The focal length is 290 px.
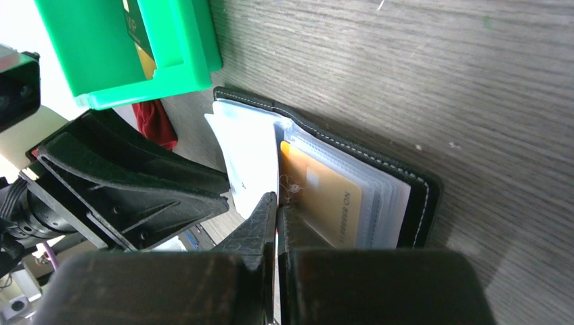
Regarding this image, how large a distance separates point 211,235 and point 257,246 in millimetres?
281

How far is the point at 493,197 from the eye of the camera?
92 millimetres

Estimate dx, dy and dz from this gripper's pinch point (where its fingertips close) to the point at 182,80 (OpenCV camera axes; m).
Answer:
(-0.052, -0.065, 0.010)

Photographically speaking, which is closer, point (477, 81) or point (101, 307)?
point (101, 307)

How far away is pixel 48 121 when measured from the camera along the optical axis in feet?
0.693

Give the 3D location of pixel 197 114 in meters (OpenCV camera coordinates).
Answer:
(-0.076, -0.046, 0.258)

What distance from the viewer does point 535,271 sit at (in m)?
0.090

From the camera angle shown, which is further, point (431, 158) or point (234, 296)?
point (431, 158)

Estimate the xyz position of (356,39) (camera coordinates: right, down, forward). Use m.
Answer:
(0.028, -0.048, 0.112)

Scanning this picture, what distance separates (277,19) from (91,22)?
21.4 cm

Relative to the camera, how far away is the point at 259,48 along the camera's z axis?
0.159 metres

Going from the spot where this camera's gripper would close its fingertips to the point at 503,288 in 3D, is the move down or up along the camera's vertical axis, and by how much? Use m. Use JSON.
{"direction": "down", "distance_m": 0.024}

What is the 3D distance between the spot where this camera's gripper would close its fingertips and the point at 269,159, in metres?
0.028

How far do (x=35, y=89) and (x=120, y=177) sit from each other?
86 mm

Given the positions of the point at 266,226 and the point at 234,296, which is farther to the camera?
the point at 266,226

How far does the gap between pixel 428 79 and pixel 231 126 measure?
0.125 meters

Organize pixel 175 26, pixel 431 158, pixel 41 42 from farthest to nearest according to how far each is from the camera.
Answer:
pixel 41 42
pixel 175 26
pixel 431 158

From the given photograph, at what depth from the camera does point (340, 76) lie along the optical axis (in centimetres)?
12.3

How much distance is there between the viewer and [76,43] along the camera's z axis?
256 millimetres

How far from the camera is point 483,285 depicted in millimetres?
104

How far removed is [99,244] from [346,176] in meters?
0.198

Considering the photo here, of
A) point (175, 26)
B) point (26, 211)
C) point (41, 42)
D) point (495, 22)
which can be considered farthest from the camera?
point (41, 42)

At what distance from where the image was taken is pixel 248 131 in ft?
0.580

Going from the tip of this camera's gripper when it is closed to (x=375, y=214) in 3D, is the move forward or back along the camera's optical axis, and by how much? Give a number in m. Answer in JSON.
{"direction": "back", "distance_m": 0.031}

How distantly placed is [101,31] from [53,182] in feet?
0.494

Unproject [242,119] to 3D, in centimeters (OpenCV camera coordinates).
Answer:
(-2.5, -2.8, 17.7)

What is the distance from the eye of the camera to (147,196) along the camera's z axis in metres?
0.211
